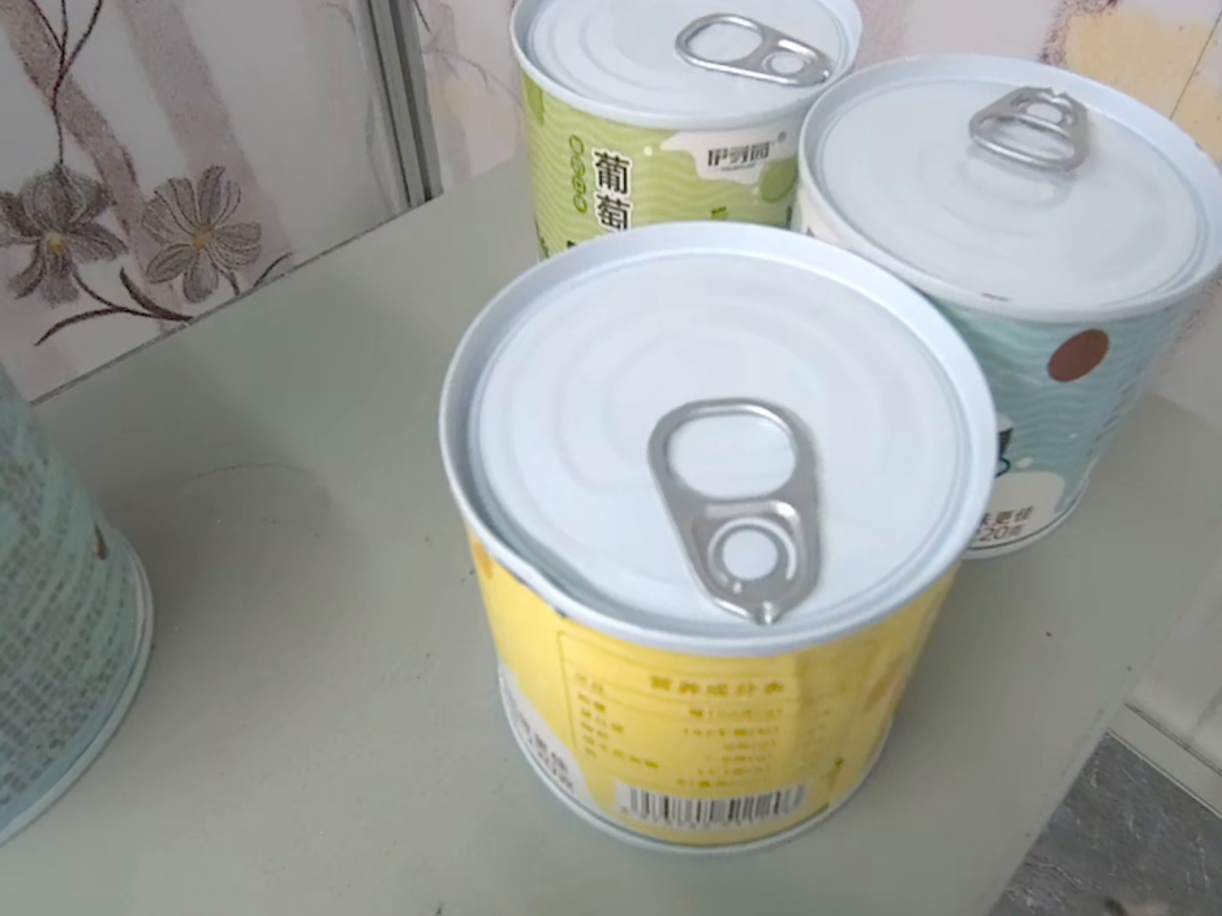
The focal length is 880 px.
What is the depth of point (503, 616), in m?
0.121
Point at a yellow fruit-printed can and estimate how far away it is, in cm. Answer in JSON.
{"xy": [713, 405], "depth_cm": 12.4}
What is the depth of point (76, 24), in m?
0.612
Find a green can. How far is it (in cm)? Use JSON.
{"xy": [685, 47], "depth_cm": 18.8}
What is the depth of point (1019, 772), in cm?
15.6
